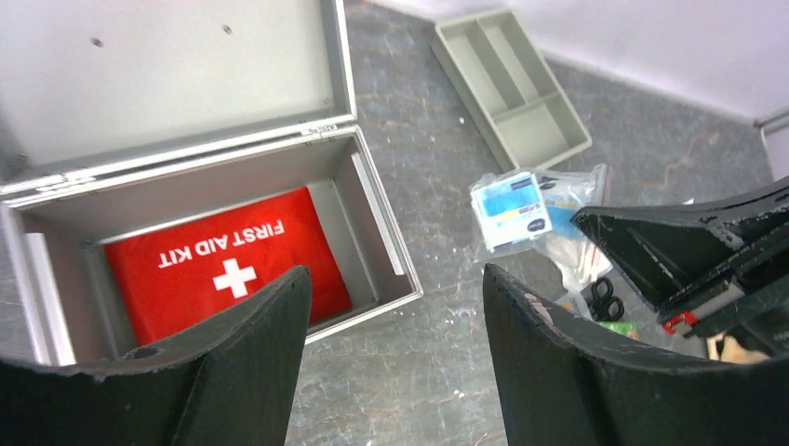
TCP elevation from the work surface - 28.7 centimetres.
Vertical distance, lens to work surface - 42.8 centimetres.
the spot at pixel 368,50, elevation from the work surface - 0.0 centimetres.
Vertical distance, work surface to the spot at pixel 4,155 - 11.2 centimetres.
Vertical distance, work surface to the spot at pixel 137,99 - 11.8 centimetres.
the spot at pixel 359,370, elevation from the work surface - 0.0 centimetres.
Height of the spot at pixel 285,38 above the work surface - 13.6 centimetres.
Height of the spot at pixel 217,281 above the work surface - 2.4 centimetres.
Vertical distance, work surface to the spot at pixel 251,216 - 1.8 centimetres.
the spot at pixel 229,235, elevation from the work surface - 2.1 centimetres.
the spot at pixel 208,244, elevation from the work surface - 2.3 centimetres.
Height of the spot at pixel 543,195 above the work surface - 20.1 centimetres.
